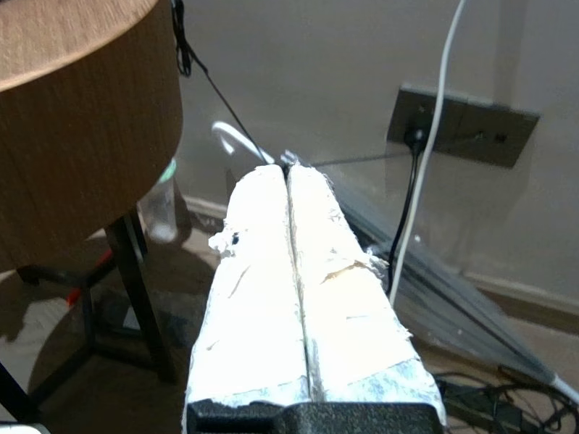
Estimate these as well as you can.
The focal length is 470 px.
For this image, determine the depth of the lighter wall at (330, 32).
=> Approximately 59.5cm
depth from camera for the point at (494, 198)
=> Approximately 71.7cm
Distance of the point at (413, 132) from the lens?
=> Approximately 64.5cm
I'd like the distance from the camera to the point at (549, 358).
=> Approximately 83.1cm
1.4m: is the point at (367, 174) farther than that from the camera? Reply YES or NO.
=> NO
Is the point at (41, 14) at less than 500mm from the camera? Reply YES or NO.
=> YES
